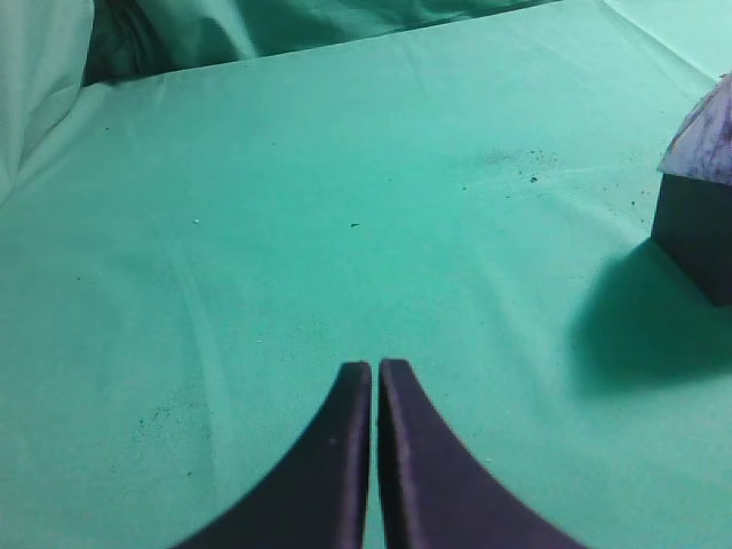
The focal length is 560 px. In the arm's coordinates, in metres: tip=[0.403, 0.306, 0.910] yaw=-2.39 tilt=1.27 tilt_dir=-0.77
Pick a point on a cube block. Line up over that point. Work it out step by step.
Cube block: pixel (698, 235)
Where the gripper would land: below the picture
Gap right in the picture ≈ 0.154 m
Gap up in the picture ≈ 0.161 m
Picture right, in the arm's axes = (cos(yaw), sin(yaw)) = (cos(-2.39), sin(-2.39)) = (-0.731, -0.683)
Picture up, in the arm's axes = (-sin(yaw), cos(yaw)) = (0.683, -0.731)
Move = gap right * picture right + gap up * picture up = 0.154 * (-0.731, -0.683) + 0.161 * (0.683, -0.731) = (-0.003, -0.223) m
New position = tip + move = (0.403, 0.306) + (-0.003, -0.223) = (0.400, 0.083) m
Distance to move = sqrt((-0.003)^2 + (-0.223)^2) = 0.223 m
Lined up before the move (within 0.02 m)? 0.223 >= 0.02, so no
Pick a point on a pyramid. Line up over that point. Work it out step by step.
Pyramid: pixel (708, 137)
Where the gripper would land: below the picture
Gap right in the picture ≈ 0.152 m
Gap up in the picture ≈ 0.167 m
Picture right, in the arm's axes = (cos(yaw), sin(yaw)) = (cos(-2.39), sin(-2.39)) = (-0.731, -0.683)
Picture up, in the arm's axes = (-sin(yaw), cos(yaw)) = (0.683, -0.731)
Move = gap right * picture right + gap up * picture up = 0.152 * (-0.731, -0.683) + 0.167 * (0.683, -0.731) = (0.003, -0.226) m
New position = tip + move = (0.403, 0.306) + (0.003, -0.226) = (0.406, 0.080) m
Distance to move = sqrt(0.003^2 + (-0.226)^2) = 0.226 m
Lined up before the move (within 0.02 m)? 0.226 >= 0.02, so no
